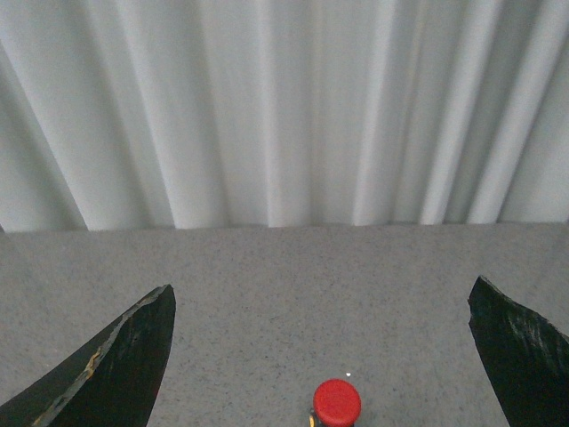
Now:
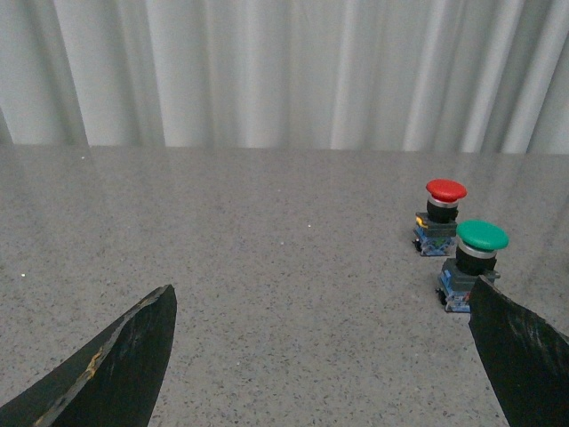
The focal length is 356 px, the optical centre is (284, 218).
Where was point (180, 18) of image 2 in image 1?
[51, 83]
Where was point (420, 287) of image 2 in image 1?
out of view
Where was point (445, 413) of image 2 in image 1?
out of view
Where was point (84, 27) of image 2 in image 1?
out of view
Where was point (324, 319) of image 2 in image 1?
out of view
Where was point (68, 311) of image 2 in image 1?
out of view
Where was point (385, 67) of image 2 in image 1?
[312, 128]
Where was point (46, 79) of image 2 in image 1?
out of view
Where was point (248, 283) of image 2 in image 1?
out of view
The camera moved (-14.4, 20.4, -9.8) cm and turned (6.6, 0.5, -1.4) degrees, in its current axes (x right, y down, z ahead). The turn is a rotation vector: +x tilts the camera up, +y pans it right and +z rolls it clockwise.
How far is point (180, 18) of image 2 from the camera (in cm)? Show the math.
Match in image 1: (51, 83)
Lens distortion: small
With the camera's turn undone = (51, 83) rotated by (-6.6, -0.5, 1.4) degrees = (58, 122)
Parallax in x = 58 - 180 = -122 px
Pixels from centre = 58 - 284 = -226 px
Depth = (focal length * move right - pixels from centre * move ahead) / parallax = (356 * (-14.4) - (-226) * (-9.8)) / (-122) = (-5126.4 - 2214.8) / (-122) = -7341.2 / (-122) = 60.2 cm
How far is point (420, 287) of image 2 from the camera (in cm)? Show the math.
Match in image 1: out of view, so can't triangulate
Depth by eye ≈ 33.7 cm
